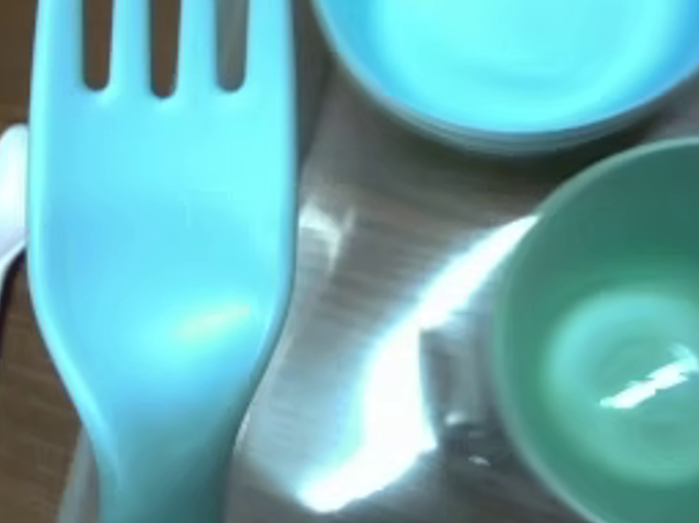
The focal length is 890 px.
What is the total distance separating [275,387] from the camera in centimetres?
31.4

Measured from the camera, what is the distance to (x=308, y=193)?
0.33 m

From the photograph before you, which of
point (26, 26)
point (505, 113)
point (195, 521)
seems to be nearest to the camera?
point (195, 521)

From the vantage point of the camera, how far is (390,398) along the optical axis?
0.31 meters

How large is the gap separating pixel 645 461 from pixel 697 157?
0.310 ft

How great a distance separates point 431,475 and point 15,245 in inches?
6.93

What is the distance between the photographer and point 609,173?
0.20 metres

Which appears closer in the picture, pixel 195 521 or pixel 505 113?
pixel 195 521

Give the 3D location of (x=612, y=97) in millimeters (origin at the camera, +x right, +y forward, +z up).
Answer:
(76, 291, 49)

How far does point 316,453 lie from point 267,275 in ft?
0.74

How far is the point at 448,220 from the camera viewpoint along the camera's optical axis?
318mm

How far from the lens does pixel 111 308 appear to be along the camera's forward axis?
8.8 cm

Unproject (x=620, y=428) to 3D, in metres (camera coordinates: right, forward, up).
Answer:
(0.070, 0.258, -0.045)

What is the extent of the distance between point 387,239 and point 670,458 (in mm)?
113

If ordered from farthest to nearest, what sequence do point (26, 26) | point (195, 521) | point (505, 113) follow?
point (26, 26) > point (505, 113) > point (195, 521)

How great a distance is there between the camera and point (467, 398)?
1.004 ft

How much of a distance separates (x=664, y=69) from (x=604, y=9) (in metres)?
0.04

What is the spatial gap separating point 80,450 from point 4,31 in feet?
0.59

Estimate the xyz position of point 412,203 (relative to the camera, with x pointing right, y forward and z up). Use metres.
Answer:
(0.020, 0.321, 0.020)

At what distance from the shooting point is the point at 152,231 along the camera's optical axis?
0.09m

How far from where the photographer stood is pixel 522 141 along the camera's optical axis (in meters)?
0.27

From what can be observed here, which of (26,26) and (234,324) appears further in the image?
(26,26)
